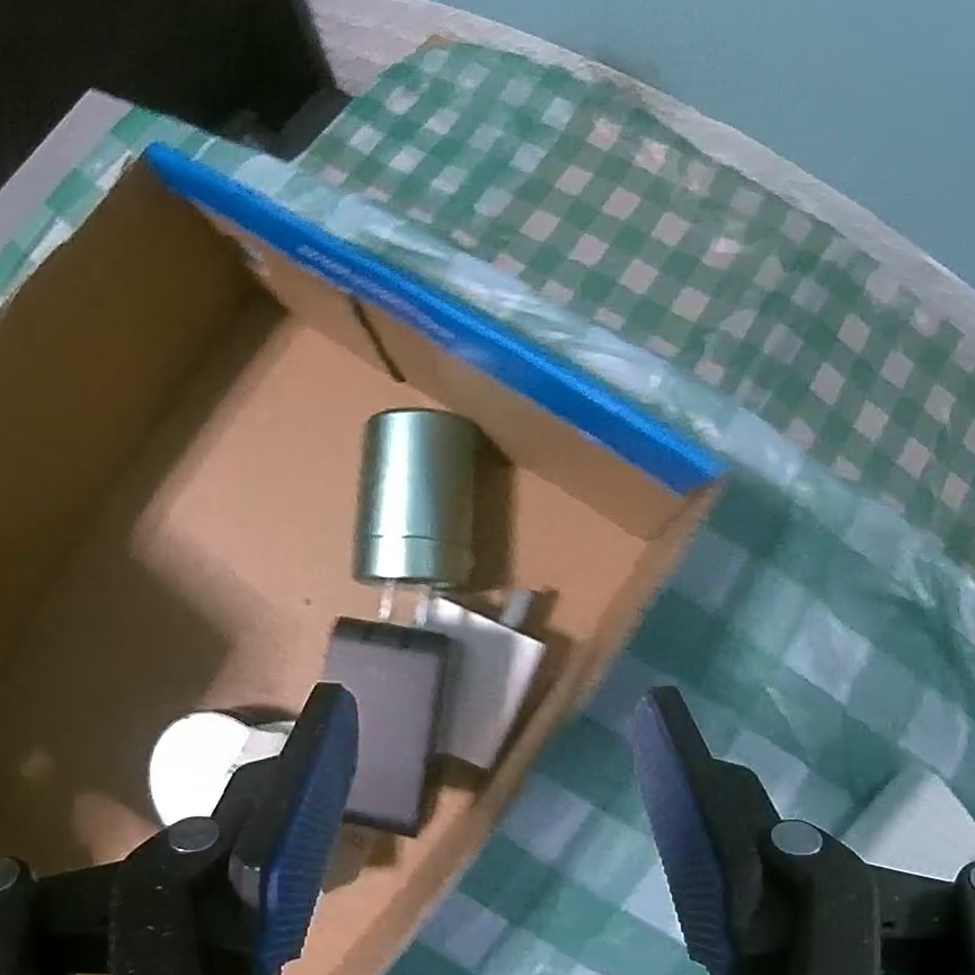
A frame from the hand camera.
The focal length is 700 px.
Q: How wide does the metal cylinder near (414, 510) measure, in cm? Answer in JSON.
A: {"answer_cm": 4.1}
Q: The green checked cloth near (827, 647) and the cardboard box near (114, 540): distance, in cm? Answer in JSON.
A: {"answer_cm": 32.1}
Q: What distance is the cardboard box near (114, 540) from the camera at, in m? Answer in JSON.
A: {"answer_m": 0.291}
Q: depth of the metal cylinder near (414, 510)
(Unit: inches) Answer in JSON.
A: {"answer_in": 9.6}
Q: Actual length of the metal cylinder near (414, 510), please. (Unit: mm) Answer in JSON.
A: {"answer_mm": 62}
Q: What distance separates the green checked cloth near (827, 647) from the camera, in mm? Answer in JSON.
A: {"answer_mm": 263}
